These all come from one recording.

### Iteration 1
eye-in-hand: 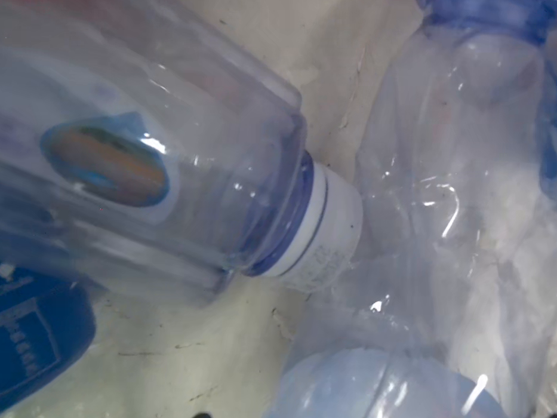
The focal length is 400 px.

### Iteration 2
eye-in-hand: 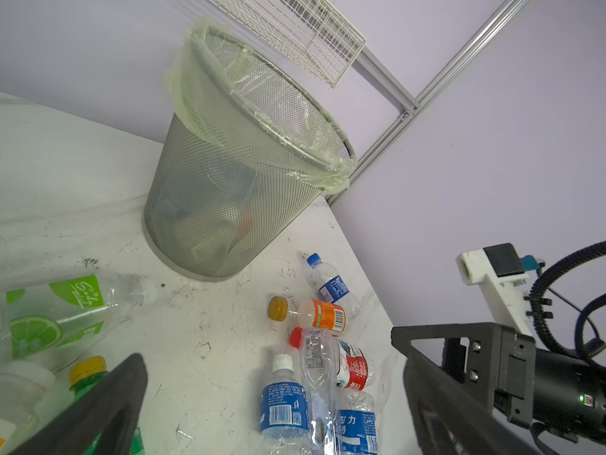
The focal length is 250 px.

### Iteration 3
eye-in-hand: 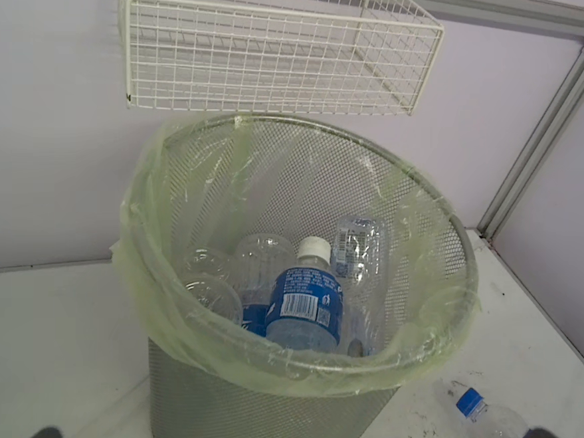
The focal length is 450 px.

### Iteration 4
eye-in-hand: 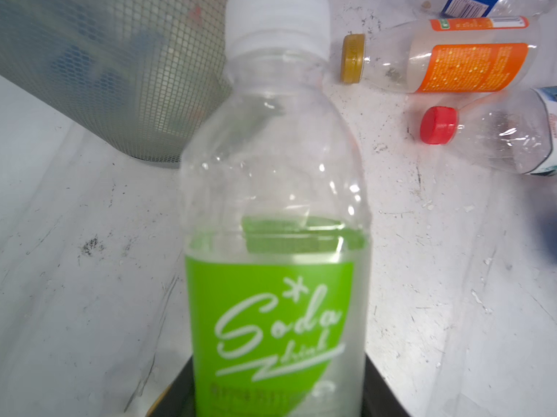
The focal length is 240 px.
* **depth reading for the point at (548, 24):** 27.5 cm
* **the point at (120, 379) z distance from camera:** 21.4 cm
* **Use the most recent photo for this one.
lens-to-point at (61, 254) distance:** 24.1 cm
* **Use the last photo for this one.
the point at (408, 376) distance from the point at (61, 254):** 33.3 cm
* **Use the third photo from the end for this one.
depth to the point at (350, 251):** 83.8 cm
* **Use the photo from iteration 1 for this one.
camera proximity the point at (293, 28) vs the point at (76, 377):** The point at (293, 28)
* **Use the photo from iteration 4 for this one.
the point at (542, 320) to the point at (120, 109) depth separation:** 4.2 cm
